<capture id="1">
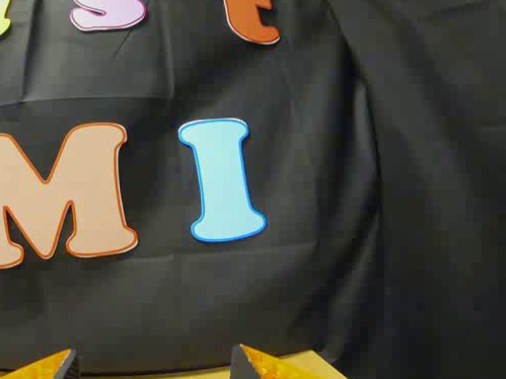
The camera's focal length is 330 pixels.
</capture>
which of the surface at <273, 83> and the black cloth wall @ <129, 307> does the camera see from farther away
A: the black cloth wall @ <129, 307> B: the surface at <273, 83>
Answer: B
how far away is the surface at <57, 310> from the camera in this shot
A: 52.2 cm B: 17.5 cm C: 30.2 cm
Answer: A
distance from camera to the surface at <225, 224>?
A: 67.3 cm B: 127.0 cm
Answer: A
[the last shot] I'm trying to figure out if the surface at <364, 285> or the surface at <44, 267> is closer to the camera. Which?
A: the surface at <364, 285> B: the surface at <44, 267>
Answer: B
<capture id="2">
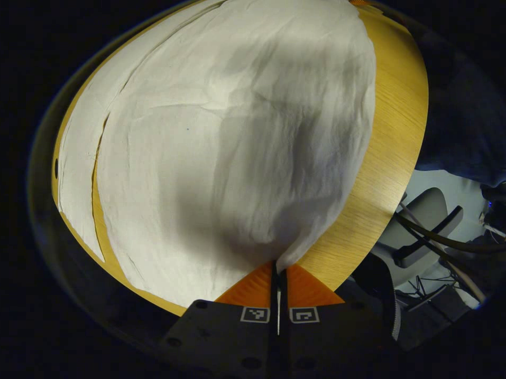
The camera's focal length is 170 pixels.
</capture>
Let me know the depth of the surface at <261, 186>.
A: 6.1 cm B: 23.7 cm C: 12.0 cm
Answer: C
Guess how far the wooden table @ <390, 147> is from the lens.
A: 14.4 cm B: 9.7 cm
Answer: B
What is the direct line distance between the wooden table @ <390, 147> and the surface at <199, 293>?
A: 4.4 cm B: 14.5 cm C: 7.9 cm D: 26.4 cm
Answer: D
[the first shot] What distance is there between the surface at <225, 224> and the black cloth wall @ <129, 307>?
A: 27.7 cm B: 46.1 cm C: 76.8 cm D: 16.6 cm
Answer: A
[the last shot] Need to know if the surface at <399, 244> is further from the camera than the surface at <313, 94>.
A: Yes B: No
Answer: A
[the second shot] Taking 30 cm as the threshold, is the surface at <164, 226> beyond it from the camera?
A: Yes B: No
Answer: B
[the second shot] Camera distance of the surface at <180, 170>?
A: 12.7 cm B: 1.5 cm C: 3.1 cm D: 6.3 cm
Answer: A
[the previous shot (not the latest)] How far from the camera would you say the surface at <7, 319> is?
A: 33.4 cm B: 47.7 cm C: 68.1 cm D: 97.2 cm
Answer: B
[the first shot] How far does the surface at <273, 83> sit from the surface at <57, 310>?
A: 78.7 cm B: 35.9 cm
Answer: A
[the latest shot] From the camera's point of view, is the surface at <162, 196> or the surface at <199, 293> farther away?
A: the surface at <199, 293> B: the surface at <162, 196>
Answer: A
